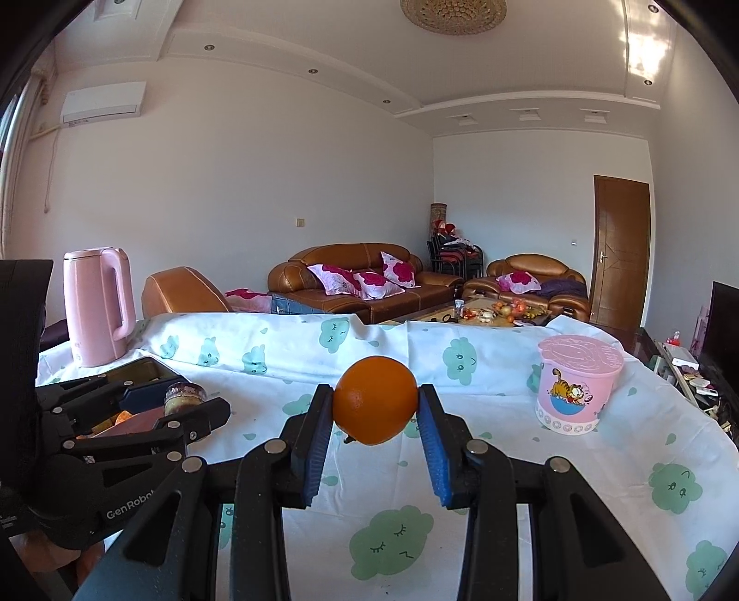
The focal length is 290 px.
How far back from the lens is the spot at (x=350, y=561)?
12.9 centimeters
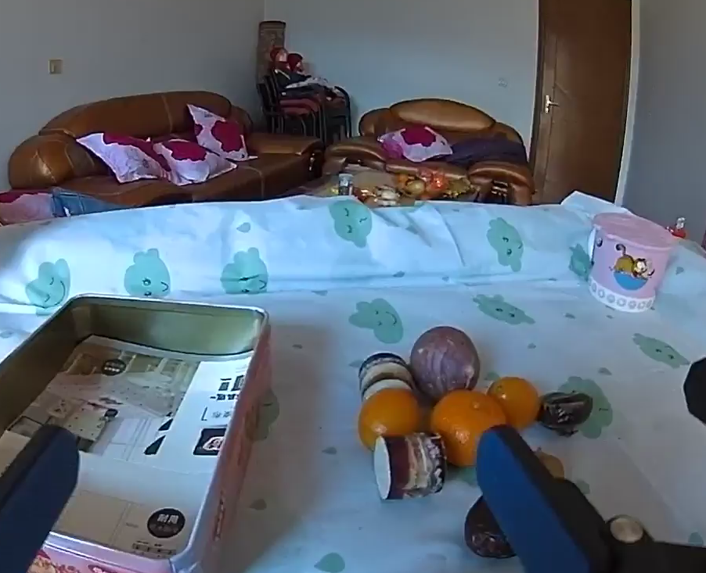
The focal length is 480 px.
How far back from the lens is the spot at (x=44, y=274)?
37.9 centimeters
